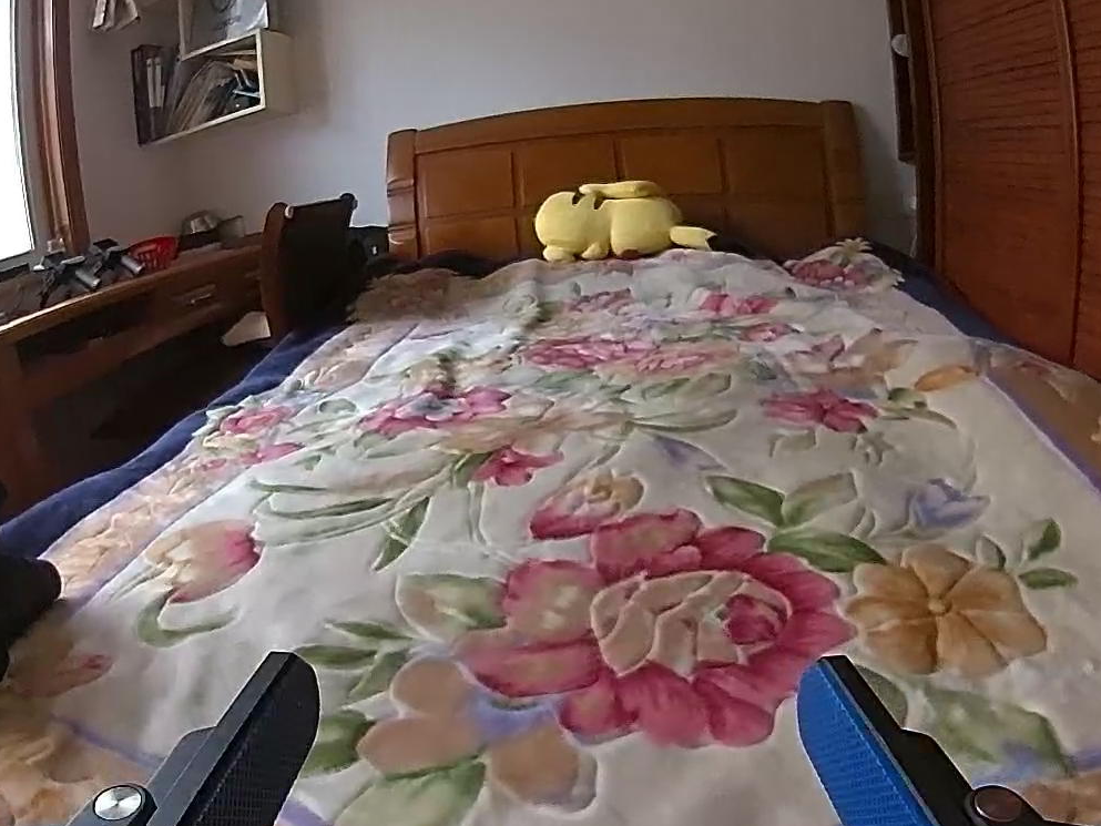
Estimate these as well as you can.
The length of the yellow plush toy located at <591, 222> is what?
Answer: 0.38 m
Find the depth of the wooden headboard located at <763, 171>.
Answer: 1.79 m
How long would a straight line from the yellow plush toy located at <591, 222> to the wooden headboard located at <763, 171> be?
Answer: 0.56 m
